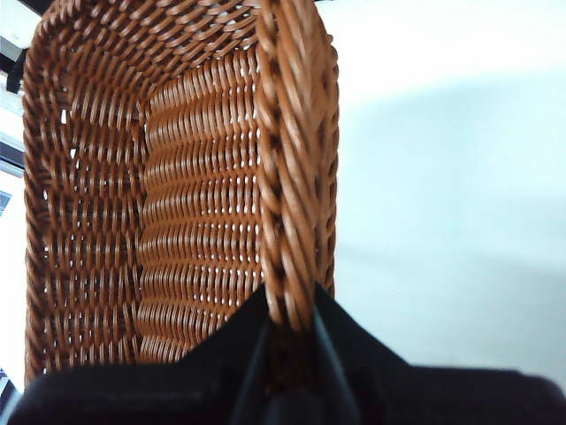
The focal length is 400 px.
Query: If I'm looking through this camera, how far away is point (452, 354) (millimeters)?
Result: 275 millimeters.
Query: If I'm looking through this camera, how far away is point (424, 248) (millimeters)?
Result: 315 millimeters.
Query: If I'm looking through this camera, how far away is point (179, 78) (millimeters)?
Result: 235 millimeters.
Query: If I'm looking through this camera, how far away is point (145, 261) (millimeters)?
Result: 242 millimeters.
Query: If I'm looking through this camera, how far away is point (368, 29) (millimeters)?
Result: 450 millimeters.
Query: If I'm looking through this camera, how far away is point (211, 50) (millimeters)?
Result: 216 millimeters.
